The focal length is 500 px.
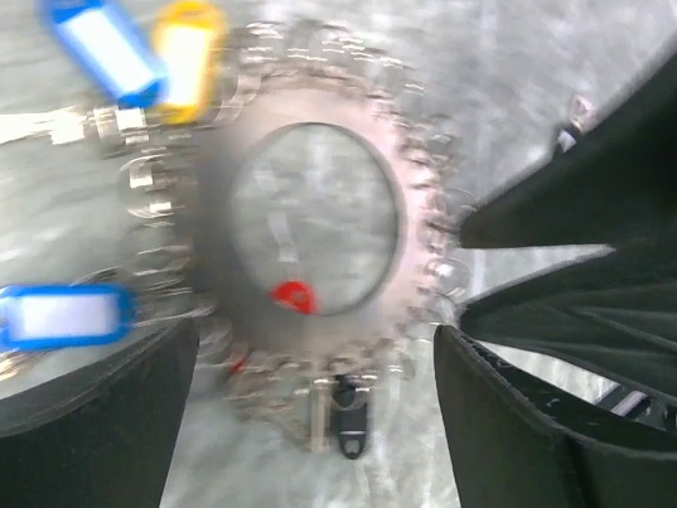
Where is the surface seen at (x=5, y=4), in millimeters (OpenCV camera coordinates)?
(-111, -83, 165)

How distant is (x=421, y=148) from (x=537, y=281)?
134mm

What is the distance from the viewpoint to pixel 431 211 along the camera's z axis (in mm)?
260

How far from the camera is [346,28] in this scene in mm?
234

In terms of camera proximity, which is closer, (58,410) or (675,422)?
(58,410)

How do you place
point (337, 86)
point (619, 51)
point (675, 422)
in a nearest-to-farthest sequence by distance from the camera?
point (337, 86)
point (619, 51)
point (675, 422)

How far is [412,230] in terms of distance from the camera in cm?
25.3

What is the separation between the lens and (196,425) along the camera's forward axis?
7.72 inches

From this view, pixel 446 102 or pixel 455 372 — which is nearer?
pixel 455 372

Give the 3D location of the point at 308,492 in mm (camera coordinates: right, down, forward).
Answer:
(-14, 110, 222)

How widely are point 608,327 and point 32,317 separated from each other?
184mm

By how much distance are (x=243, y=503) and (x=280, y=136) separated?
0.159 m

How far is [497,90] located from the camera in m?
0.286

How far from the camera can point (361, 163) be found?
9.36 inches

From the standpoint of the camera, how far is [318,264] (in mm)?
225

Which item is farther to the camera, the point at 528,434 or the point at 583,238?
the point at 583,238

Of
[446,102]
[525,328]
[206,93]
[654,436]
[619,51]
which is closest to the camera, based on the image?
[654,436]

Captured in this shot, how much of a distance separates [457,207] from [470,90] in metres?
0.066

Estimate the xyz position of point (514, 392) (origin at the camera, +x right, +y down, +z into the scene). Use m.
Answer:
(0.033, 0.026, 0.090)

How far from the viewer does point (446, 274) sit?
0.872 feet

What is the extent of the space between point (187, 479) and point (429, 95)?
21.5 centimetres

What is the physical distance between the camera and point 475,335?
15.6cm

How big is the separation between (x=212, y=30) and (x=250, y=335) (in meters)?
0.125
